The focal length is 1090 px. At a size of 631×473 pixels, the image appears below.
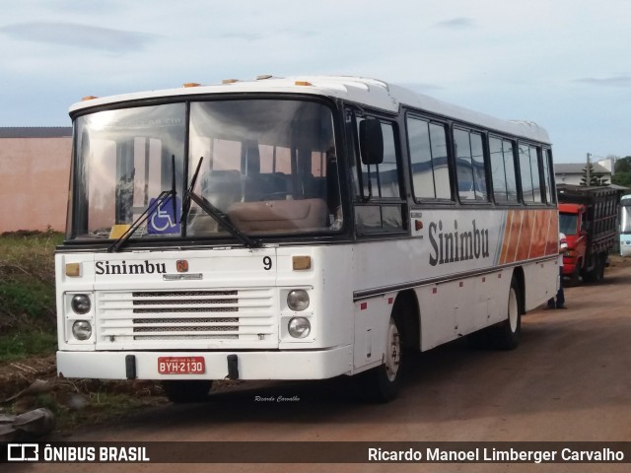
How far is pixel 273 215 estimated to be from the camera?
8.97 metres

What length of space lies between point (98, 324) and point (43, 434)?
101cm

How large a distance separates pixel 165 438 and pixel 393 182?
3.35 meters

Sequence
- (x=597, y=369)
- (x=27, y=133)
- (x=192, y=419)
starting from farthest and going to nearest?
(x=27, y=133) → (x=597, y=369) → (x=192, y=419)

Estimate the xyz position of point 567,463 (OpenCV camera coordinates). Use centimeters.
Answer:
(178, 160, 770)

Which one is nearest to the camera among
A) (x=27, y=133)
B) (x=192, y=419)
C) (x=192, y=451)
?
(x=192, y=451)

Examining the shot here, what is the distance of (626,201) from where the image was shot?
42.4 m

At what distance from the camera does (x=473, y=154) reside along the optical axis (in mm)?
13453

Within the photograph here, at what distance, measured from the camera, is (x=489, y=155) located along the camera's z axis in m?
14.1

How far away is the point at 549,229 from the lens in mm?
17312

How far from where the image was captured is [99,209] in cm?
960

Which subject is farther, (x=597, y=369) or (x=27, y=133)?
(x=27, y=133)

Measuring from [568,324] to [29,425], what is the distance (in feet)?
37.9

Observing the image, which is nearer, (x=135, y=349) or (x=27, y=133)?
(x=135, y=349)

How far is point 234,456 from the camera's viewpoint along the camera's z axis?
809 cm

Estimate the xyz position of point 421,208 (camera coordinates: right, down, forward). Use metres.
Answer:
(1.08, -0.29, 11.15)

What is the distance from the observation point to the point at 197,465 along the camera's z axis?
7.81 meters

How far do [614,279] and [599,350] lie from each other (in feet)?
66.9

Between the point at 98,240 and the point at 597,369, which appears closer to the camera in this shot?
the point at 98,240

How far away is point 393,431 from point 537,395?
7.79 ft

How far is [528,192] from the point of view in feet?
52.8

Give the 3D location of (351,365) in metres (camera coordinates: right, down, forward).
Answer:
(0.30, 1.08, 9.15)

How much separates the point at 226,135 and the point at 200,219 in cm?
75
